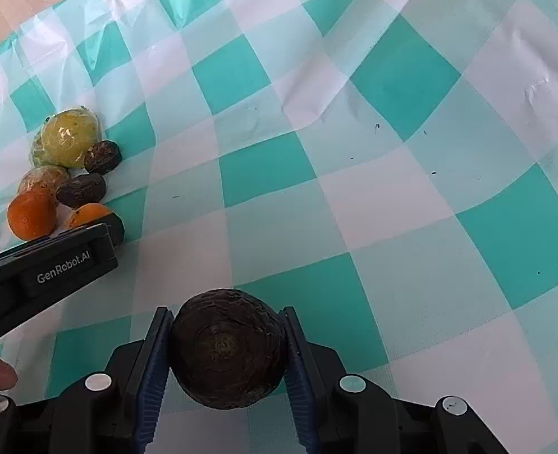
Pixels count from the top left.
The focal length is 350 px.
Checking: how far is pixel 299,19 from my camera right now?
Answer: About 248 millimetres from the camera.
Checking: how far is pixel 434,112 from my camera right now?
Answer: About 167 millimetres from the camera.
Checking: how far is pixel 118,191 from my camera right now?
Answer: About 249 millimetres from the camera.
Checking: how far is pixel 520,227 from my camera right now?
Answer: About 132 millimetres from the camera.
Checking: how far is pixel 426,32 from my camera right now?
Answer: About 150 millimetres from the camera.
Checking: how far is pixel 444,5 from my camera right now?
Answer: About 137 millimetres from the camera.
